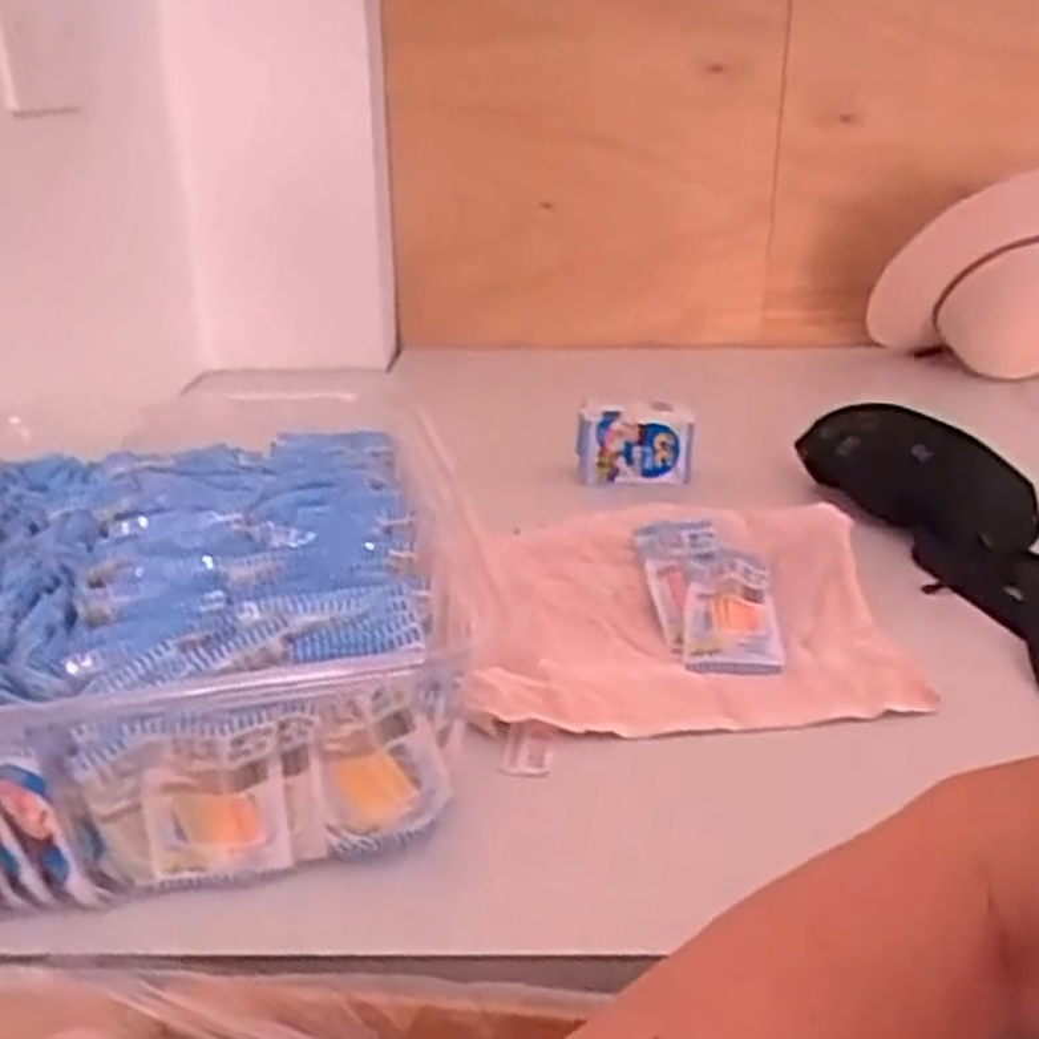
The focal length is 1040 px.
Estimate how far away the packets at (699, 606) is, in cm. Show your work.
Edges: (689, 520), (736, 674)
Actual span ≈ 11.4 cm
Apparent span = sqrt((736 - 689)^2 + (674 - 520)^2) = 161 px
Depth = focal length * actual span / apparent span = 1040 * 11.4 / 161 = 73.6 cm
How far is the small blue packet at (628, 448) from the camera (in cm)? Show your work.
Edges: (575, 444), (693, 443)
Actual span ≈ 11.4 cm
Apparent span = sqrt((693 - 575)^2 + (444 - 443)^2) = 118 px
Depth = focal length * actual span / apparent span = 1040 * 11.4 / 118 = 100.5 cm
